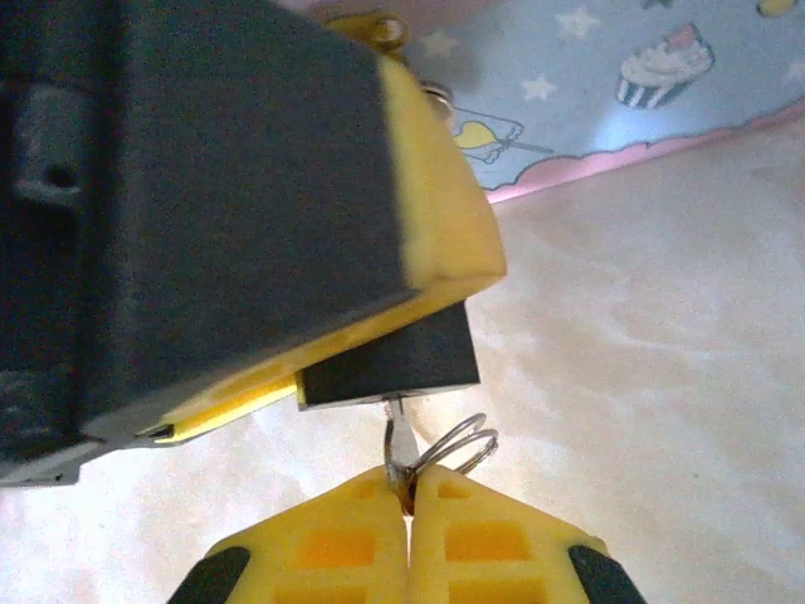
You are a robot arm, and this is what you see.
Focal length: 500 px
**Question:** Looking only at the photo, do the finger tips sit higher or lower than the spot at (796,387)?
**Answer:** The finger tips are lower in the photo.

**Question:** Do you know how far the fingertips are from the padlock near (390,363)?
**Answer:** About 1 in from the padlock near (390,363).

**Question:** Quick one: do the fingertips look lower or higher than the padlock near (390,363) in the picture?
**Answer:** The fingertips are lower in the picture.

